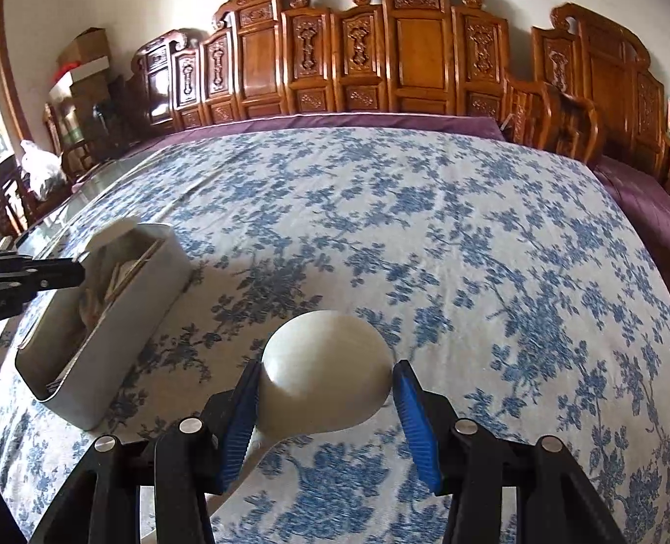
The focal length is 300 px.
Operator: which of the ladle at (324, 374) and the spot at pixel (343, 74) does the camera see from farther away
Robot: The spot at pixel (343, 74).
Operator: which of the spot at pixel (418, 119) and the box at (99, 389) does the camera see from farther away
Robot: The spot at pixel (418, 119).
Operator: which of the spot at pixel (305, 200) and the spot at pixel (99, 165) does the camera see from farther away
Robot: The spot at pixel (99, 165).
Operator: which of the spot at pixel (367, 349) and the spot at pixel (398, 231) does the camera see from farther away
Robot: The spot at pixel (398, 231).
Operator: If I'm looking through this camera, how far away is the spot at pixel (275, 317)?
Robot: 238 mm.
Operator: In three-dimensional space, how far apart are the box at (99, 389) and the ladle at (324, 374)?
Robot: 202 mm.
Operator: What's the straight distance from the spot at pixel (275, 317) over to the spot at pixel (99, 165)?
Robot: 1756 mm.
